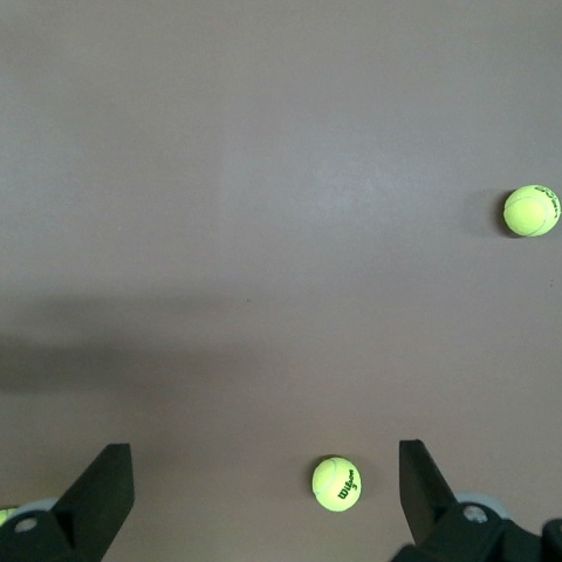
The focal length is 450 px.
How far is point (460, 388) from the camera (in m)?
0.652
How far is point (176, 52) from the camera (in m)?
0.582
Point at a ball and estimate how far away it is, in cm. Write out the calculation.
Position in the image: (337, 484)
Edge pixels: (312, 484), (361, 484)
Size in pixels = 361 - 312 = 49 px
Actual size: about 6.7 cm
Depth = focal length * actual size / size in pixels = 450 * 6.7 / 49 = 61.5 cm
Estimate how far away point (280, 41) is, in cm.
58.4
